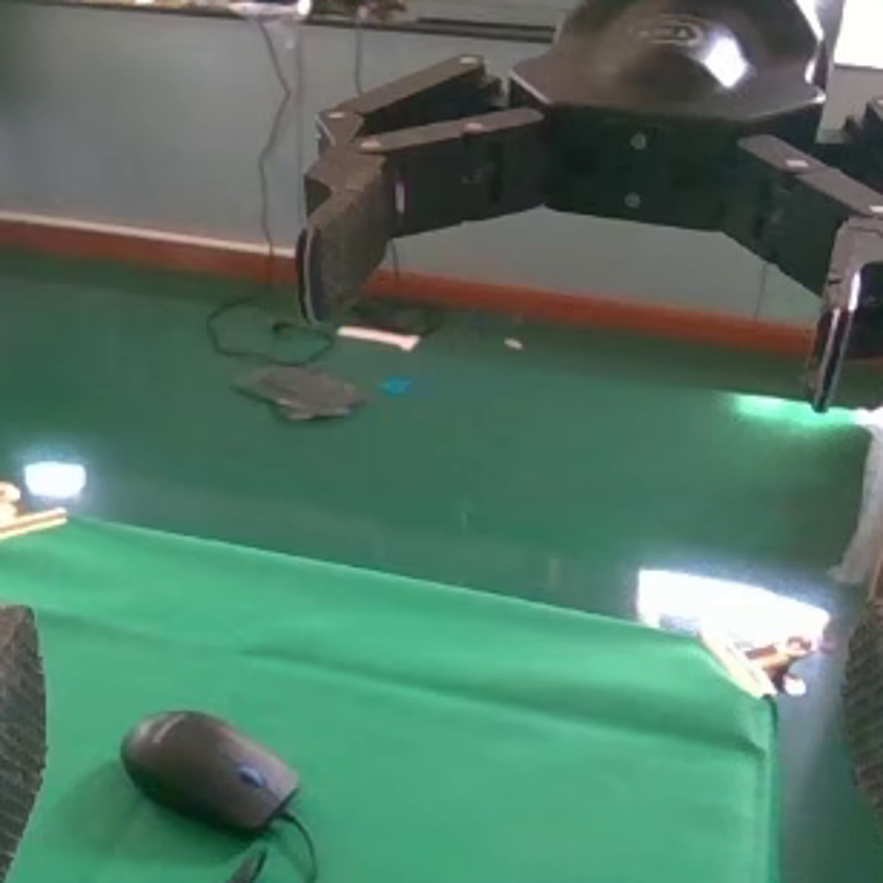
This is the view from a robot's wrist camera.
Input: How long is the black mouse at x=193, y=761, measured along its longest visible side, in centimeters? Roughly is fine. Say it as you would aloud.
Output: ten centimetres
Input: What's the grasp width for the black mouse at x=193, y=761, in centimeters? Roughly is fine. Say it as you would aloud.
Output: six centimetres
Input: Could you estimate how far the black mouse at x=193, y=761 is from the camera, in centimeters? Roughly is fine. Say it as you would aloud.
Output: seventy centimetres
